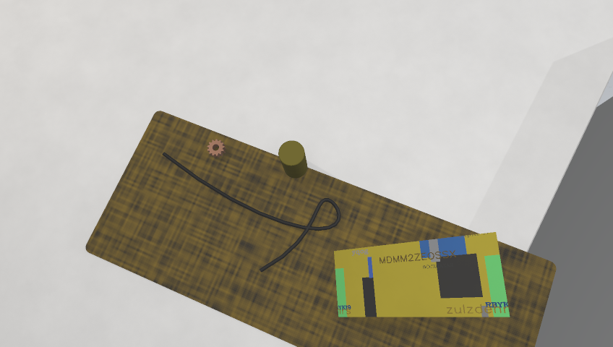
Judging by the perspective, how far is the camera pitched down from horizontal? 75°.
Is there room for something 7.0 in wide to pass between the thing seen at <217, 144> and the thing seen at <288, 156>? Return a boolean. False
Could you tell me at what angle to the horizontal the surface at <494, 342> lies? 0°.
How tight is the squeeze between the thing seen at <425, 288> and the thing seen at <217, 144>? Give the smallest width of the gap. 7.8 in.
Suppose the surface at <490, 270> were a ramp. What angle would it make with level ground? 37°.
